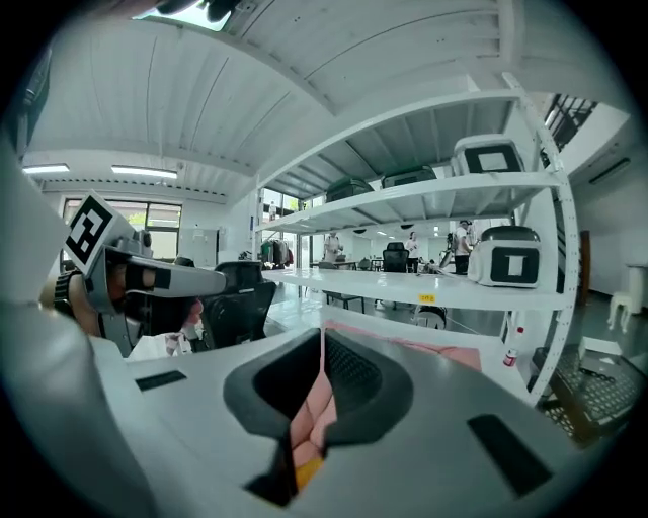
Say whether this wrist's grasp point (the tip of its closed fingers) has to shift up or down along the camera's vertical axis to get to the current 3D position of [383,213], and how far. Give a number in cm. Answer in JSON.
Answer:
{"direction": "up", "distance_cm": 31.6}

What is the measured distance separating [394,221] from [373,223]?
0.170 m

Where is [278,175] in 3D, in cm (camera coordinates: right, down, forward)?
(-37.0, -63.6, 110.9)

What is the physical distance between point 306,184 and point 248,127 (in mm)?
1323

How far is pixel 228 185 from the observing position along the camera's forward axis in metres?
3.159

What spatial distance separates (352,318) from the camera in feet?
3.883

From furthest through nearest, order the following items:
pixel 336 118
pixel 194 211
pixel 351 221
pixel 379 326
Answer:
pixel 194 211
pixel 336 118
pixel 351 221
pixel 379 326

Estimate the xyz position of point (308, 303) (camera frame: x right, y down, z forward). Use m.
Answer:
(-0.192, 0.543, 1.667)

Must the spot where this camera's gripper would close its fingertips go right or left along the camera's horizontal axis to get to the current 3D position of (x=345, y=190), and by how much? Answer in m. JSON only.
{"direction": "right", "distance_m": 0.136}

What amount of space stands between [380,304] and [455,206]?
2.164m

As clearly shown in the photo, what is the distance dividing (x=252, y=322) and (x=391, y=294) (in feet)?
2.844

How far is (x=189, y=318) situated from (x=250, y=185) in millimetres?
3396

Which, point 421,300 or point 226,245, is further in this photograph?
point 226,245

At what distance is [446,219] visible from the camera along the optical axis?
86.2cm

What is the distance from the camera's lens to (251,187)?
2.837m

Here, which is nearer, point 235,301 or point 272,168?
point 235,301

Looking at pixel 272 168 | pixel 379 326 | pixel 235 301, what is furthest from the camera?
pixel 272 168

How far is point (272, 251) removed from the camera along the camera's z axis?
4808mm

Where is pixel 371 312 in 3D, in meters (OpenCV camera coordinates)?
(0.689, 0.861, 2.160)

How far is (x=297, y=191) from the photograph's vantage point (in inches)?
60.25

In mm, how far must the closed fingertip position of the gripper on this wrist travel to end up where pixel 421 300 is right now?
554

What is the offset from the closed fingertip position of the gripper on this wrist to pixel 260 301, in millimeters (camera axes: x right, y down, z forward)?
(-414, 254, 820)

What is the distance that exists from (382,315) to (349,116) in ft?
8.133

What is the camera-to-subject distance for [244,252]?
161.34 inches

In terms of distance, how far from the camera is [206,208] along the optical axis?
11.175 feet

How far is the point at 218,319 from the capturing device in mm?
711

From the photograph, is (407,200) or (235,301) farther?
(235,301)
